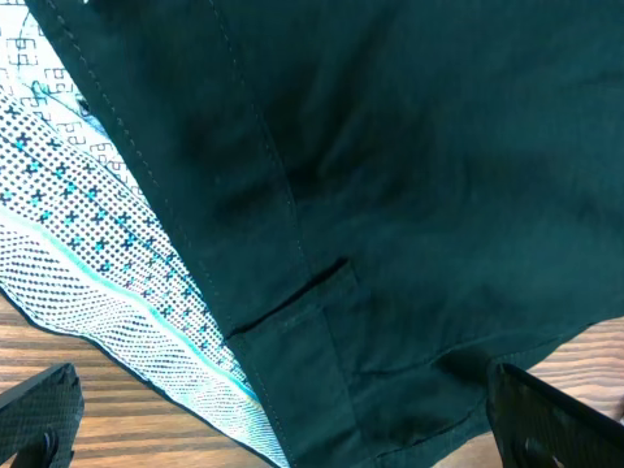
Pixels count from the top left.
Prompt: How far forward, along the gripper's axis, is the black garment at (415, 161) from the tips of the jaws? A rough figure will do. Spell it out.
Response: Seventy-nine millimetres.

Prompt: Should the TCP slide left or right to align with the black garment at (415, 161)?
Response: Right.

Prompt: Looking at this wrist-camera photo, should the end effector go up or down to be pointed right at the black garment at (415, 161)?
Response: Up.

